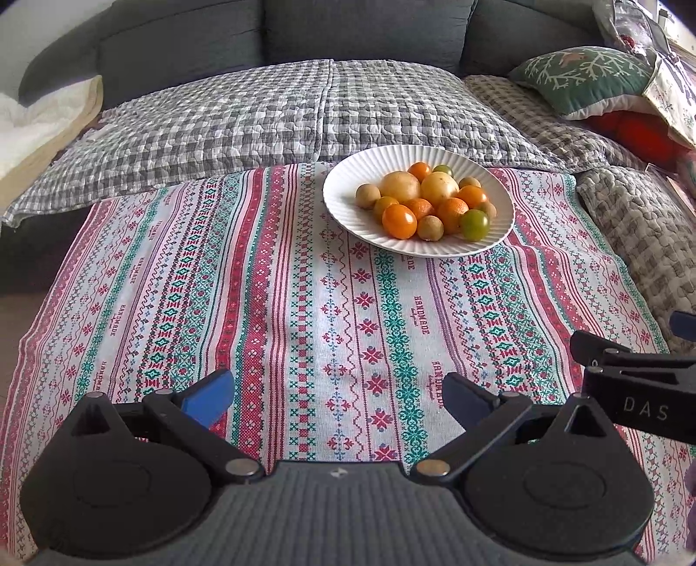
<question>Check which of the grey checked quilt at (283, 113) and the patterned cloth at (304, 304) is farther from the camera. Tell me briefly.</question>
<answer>Probably the grey checked quilt.</answer>
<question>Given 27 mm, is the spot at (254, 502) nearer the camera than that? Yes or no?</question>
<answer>no</answer>
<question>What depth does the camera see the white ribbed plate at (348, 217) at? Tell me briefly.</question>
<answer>321 mm or so.</answer>
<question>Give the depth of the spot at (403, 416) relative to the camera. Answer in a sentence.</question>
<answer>That's 228 mm.</answer>
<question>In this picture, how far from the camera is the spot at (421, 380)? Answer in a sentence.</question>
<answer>It's 243 mm away.</answer>
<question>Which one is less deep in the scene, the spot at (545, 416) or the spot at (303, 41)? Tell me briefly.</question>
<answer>The spot at (545, 416), I think.</answer>
